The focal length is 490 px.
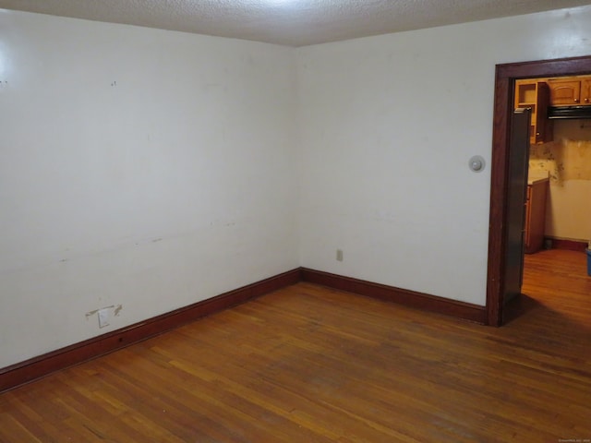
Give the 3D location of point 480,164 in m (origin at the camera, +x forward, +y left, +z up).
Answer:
(3.74, -1.41, 0.43)

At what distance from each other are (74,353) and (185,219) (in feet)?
4.14

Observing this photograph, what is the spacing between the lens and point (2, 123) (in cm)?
287

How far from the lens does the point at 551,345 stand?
3518 millimetres

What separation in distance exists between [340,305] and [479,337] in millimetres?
1211

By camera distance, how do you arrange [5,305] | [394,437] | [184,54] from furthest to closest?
[184,54] → [5,305] → [394,437]

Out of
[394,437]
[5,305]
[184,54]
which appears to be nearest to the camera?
[394,437]

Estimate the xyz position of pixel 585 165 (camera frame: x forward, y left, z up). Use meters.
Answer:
(5.91, -3.50, 0.67)

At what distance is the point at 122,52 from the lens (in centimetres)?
339

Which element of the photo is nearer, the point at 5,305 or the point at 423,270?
the point at 5,305

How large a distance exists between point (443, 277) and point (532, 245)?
8.09 ft

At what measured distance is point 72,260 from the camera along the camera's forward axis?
3268 mm

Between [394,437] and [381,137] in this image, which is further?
[381,137]

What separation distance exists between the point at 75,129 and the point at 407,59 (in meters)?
2.60

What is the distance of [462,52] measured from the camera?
146 inches

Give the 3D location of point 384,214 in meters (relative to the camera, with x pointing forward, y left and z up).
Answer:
(4.38, -0.80, 0.06)

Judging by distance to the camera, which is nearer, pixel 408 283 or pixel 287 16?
pixel 287 16

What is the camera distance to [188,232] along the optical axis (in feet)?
13.0

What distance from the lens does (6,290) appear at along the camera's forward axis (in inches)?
117

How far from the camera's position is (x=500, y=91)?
3.56 meters

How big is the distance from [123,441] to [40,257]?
4.27 feet

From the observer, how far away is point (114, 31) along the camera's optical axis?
3326 mm

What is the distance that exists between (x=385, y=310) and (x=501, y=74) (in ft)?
6.86
